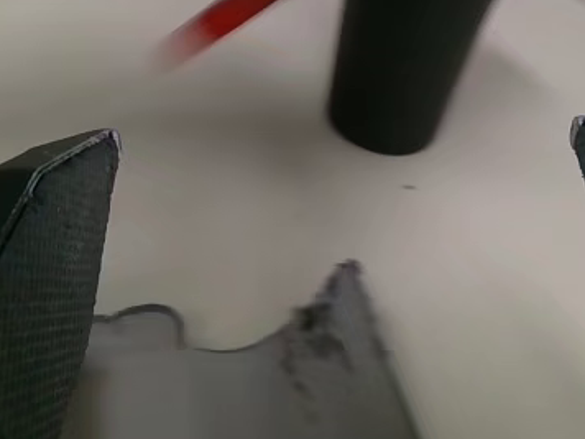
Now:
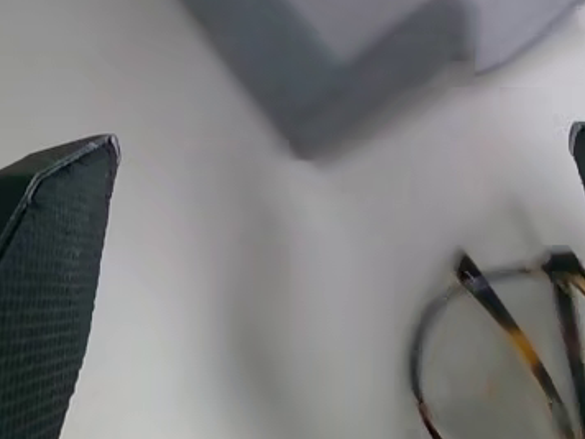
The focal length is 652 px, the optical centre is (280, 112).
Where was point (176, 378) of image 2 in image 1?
out of view
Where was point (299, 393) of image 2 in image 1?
out of view
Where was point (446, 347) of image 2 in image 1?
out of view
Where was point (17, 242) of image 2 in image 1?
on the gripper
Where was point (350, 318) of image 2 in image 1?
out of view
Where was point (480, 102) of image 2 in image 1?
out of view
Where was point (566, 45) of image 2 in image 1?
out of view
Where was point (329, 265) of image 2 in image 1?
out of view
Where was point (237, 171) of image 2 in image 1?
out of view
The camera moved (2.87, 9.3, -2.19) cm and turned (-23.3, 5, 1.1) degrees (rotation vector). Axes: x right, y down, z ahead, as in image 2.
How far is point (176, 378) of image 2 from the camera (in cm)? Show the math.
Match in image 1: out of view, so can't triangulate
Depth by eye ≈ 14.7 cm
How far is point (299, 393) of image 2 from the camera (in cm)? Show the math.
Match in image 1: out of view, so can't triangulate
Depth by eye ≈ 15.1 cm
